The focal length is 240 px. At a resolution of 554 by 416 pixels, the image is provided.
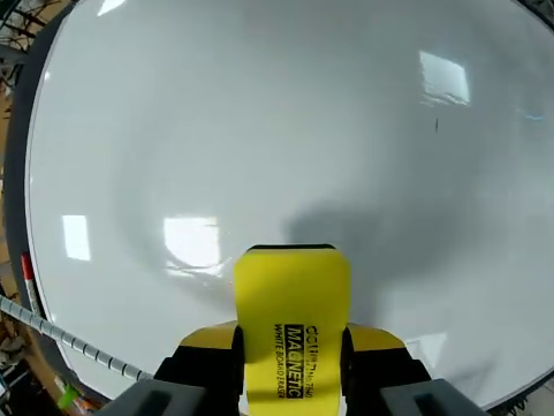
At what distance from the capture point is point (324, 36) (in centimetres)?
14.3

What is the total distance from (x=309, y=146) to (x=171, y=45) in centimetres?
14.7

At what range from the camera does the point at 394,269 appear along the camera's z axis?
0.151 m

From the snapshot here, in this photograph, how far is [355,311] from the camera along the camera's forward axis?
157 mm

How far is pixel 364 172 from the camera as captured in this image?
149mm

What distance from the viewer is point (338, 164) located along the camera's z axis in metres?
0.150

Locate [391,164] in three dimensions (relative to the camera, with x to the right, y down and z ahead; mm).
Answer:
(75, -30, 146)

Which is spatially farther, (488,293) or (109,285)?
(109,285)

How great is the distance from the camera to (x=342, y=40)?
5.59 inches

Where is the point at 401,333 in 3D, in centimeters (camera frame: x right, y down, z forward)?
(9.7, 9.8, 15.4)

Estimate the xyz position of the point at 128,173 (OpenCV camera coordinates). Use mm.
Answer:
(-119, -29, 167)

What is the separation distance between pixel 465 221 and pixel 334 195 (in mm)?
107

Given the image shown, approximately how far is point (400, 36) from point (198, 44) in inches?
6.18

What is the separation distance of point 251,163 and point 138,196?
94mm

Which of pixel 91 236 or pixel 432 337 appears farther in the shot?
pixel 91 236

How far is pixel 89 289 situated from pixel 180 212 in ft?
0.488

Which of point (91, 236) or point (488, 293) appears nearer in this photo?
point (488, 293)

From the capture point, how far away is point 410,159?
144 millimetres

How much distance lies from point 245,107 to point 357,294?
0.491ft

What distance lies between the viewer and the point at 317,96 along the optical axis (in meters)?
0.148

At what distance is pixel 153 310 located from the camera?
0.175 m
